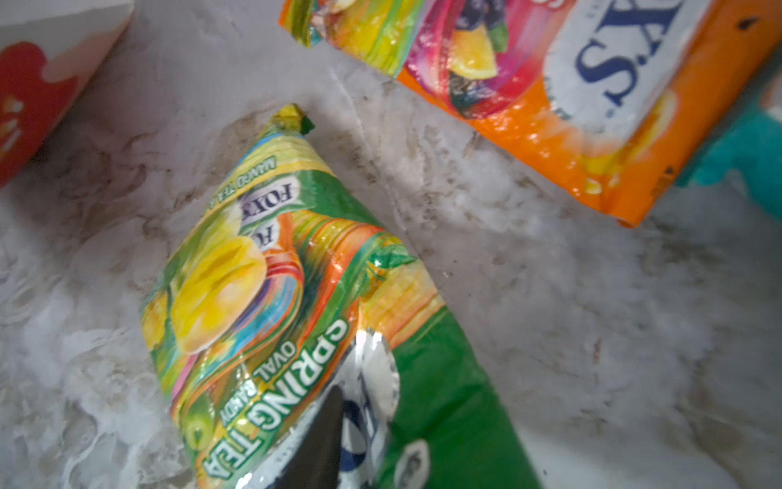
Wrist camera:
does the green packet fall within 0.02 m of gripper tips
(yes/no)
no
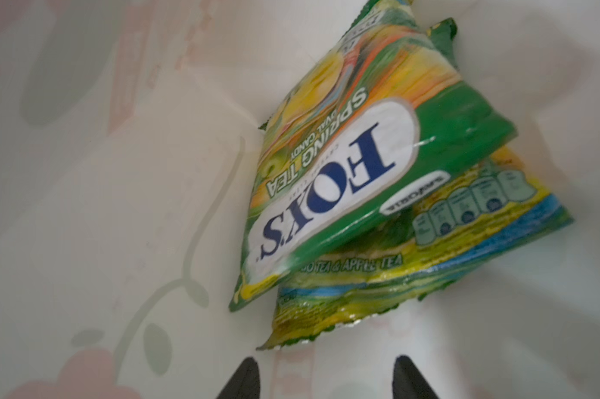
does the green packet at (494, 208) fall within 0.06 m of gripper tips
(yes/no)
no
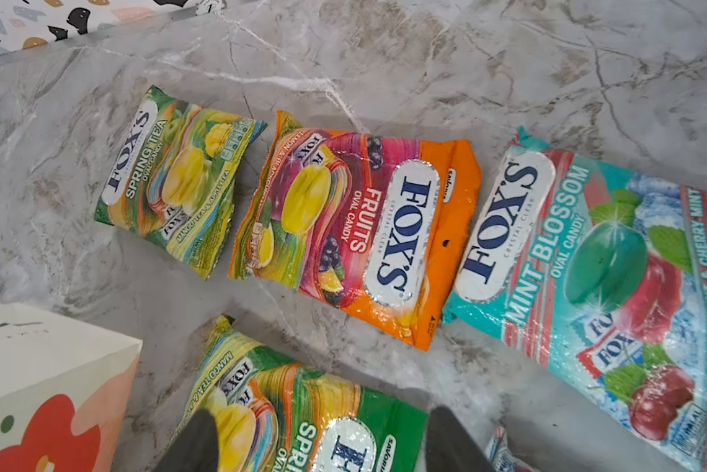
does the bag at (353, 230) fall within 0.26 m of gripper tips
(yes/no)
yes
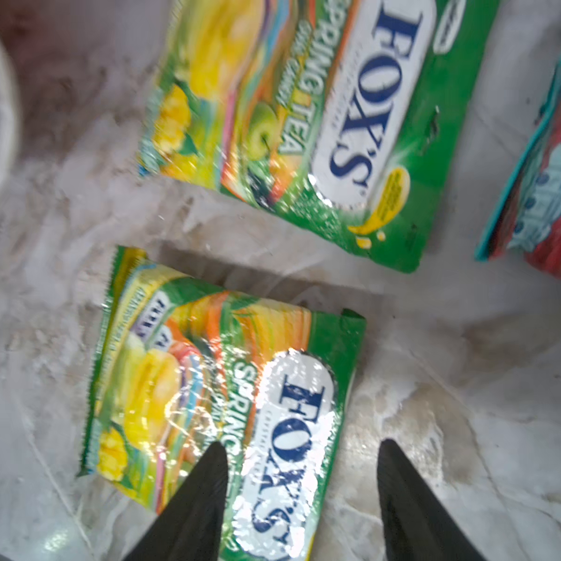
does the green packet at (220, 365) fall within 0.15 m of gripper tips
(yes/no)
yes
